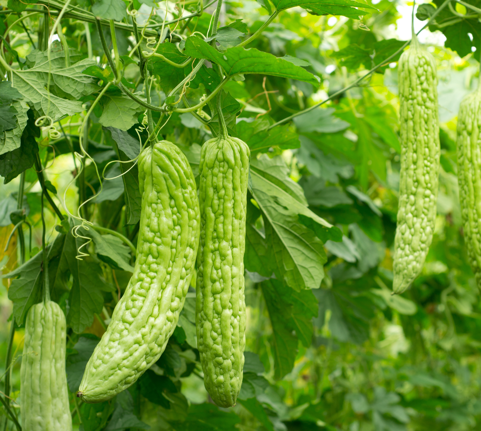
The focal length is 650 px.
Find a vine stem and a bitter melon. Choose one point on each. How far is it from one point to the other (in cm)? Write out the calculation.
Vine stem: at (44, 258), depth ~ 76.5 cm
Bitter melon: at (222, 266), depth ~ 61.9 cm
Gap across the image ~ 21.5 cm
Depth gap = 76.5 - 61.9 = 14.6 cm
Total distance = sqrt(gap across the image**2 + depth gap**2) = sqrt(21.5**2 + 14.6**2) = 26.0 cm
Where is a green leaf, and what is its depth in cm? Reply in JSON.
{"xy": [247, 61], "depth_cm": 61.0}
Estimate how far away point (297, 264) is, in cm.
83.1
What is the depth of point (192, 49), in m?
0.62
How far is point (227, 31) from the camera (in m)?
0.68
